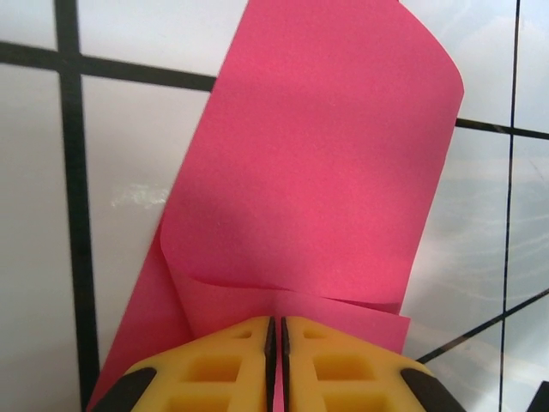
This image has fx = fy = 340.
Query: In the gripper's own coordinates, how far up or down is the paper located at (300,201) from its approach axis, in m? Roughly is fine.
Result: It's 0.03 meters up in the gripper's frame.
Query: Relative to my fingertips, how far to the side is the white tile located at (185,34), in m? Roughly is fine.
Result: Something like 0.02 meters left.
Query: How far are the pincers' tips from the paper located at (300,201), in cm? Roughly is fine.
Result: Close to 4 centimeters.
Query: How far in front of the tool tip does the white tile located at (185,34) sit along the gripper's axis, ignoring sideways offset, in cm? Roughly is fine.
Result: Approximately 2 centimeters.
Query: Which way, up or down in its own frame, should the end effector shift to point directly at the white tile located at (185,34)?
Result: You'd move up.
